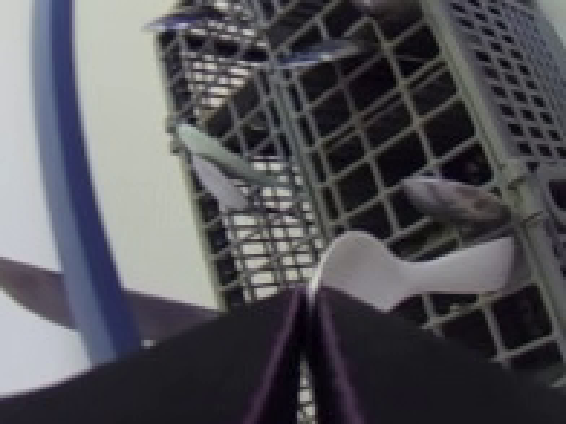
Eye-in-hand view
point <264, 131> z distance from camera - 25.7 cm
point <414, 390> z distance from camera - 6.2 cm
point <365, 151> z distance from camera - 22.1 cm
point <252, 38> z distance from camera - 26.2 cm
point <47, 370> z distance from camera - 63.8 cm
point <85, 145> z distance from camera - 17.5 cm
